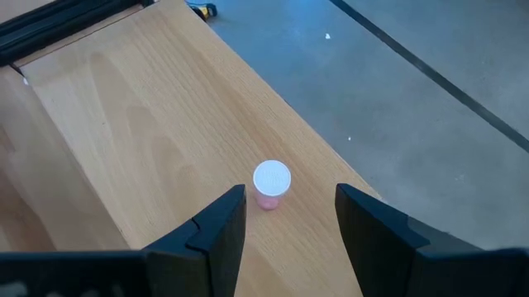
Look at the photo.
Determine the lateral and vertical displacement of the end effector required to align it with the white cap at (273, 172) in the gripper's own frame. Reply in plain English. To center the white cap at (273, 172) on the tool axis, the gripper moves 0.9 cm left and 2.5 cm down.
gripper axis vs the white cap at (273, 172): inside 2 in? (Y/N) Y
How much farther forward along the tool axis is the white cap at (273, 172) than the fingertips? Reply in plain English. Ignoring sideways offset, the white cap at (273, 172) is ahead of the fingertips along the gripper's axis by 7.3 cm.
